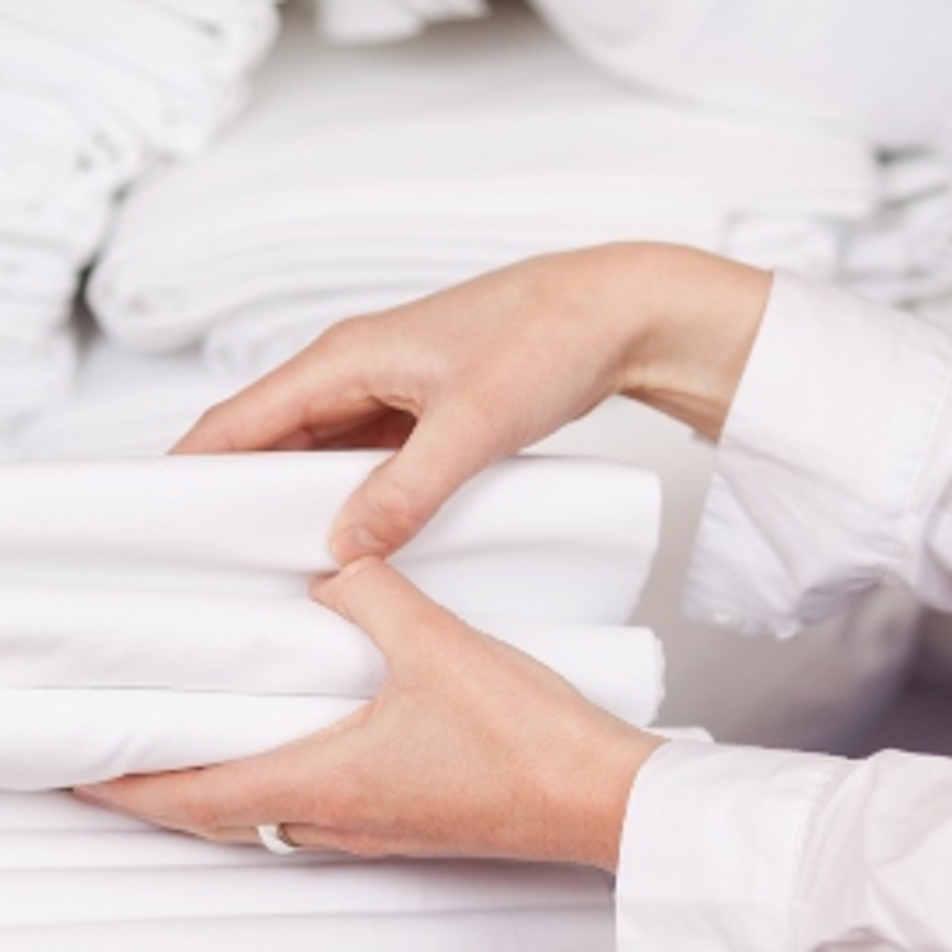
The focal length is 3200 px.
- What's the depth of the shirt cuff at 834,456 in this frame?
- 0.928m
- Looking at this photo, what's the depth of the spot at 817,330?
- 0.926m
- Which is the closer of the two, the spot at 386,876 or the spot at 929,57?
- the spot at 386,876
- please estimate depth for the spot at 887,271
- 1.043m
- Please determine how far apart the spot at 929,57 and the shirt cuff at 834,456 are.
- 0.167m
